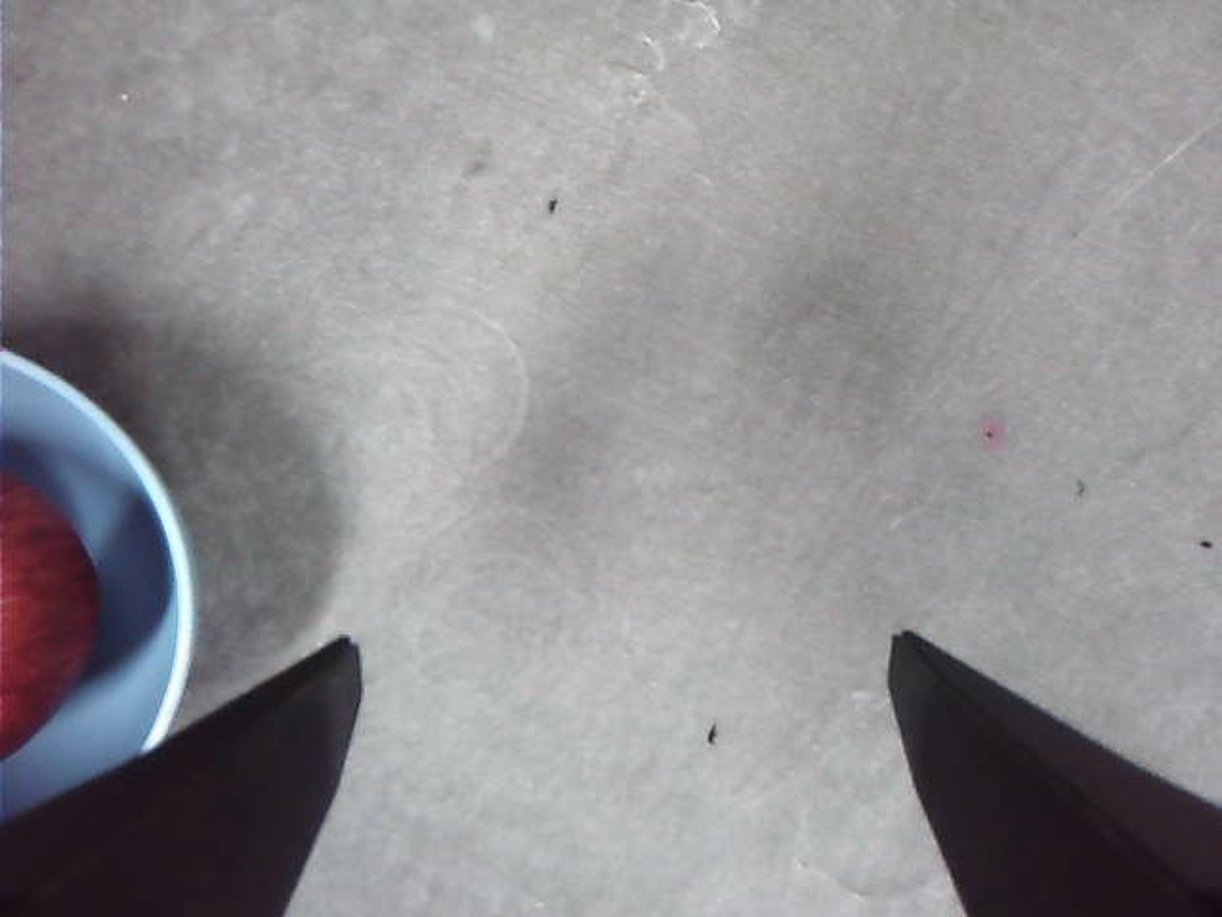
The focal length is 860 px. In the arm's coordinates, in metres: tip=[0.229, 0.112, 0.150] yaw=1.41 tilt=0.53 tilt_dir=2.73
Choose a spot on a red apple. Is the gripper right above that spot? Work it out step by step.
Red apple: at (48, 581)
Spot straight below the gripper: (560, 616)
Offset right in the picture ≈ -0.114 m
Offset up in the picture ≈ 0.010 m
Picture right, in the arm's axes = (cos(yaw), sin(yaw)) = (cos(1.41), sin(1.41)) = (0.160, 0.987)
Picture up, in the arm's axes = (-sin(yaw), cos(yaw)) = (-0.987, 0.160)
Move = offset right × picture right + offset up × picture up = -0.114 × (0.160, 0.987) + 0.010 × (-0.987, 0.160) = (-0.028, -0.111) m
New position = tip + move = (0.229, 0.112) + (-0.028, -0.111) = (0.201, 0.001) m
Distance to move = √((-0.028)² + (-0.111)²) = 0.114 m
Lined up (within 0.02 m)? 0.114 ≥ 0.02, so no
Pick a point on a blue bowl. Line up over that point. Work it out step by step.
Blue bowl: at (62, 444)
Spot straight below the gripper: (560, 616)
Offset right in the picture ≈ -0.124 m
Offset up in the picture ≈ 0.043 m
Picture right, in the arm's axes = (cos(yaw), sin(yaw)) = (cos(1.41), sin(1.41)) = (0.160, 0.987)
Picture up, in the arm's axes = (-sin(yaw), cos(yaw)) = (-0.987, 0.160)
Move = offset right × picture right + offset up × picture up = -0.124 × (0.160, 0.987) + 0.043 × (-0.987, 0.160) = (-0.062, -0.116) m
New position = tip + move = (0.229, 0.112) + (-0.062, -0.116) = (0.167, -0.004) m
Distance to move = √((-0.062)² + (-0.116)²) = 0.132 m
Already lined up (within 0.02 m)? 0.132 ≥ 0.02, so no
